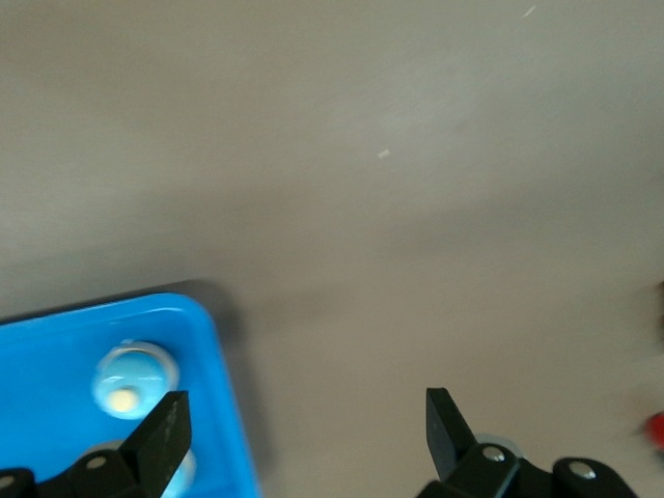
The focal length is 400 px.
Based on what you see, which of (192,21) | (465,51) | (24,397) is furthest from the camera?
(24,397)

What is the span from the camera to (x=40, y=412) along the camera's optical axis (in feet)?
1.185

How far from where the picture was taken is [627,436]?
0.431m

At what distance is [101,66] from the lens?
311 millimetres

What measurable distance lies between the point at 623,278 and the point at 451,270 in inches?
6.93

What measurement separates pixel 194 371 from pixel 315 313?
12.4 cm

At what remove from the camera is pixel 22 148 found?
31.8 cm

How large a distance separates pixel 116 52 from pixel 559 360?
48.8cm

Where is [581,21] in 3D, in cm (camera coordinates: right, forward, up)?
(20.9, 33.7, 19.4)

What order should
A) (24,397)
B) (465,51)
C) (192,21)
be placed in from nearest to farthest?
(192,21)
(465,51)
(24,397)

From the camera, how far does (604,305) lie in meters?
0.395

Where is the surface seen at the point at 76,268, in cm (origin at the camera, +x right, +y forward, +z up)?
(-22.1, 34.0, -1.5)

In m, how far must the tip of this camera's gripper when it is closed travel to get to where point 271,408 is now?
0.244

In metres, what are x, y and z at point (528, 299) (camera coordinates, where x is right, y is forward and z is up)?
(0.187, 0.386, -0.047)

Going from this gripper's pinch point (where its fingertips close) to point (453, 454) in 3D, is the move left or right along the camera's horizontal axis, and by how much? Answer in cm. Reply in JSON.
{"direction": "right", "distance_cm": 4.5}

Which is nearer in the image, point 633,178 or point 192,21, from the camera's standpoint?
point 192,21

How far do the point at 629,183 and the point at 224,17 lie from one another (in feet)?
1.264

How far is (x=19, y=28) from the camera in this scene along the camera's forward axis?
0.988 ft

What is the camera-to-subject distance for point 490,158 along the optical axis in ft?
1.161

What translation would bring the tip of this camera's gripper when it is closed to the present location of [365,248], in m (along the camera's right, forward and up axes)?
(0.039, 0.197, 0.062)

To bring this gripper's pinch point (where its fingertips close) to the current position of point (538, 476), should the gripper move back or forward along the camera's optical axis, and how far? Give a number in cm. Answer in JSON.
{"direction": "back", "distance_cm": 6.2}

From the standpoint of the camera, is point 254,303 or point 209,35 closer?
point 209,35

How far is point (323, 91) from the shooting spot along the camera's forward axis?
330 mm

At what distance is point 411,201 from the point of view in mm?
356

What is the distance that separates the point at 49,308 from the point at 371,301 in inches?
11.17

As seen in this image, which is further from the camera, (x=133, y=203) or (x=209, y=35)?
(x=133, y=203)

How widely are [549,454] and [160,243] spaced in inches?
17.72
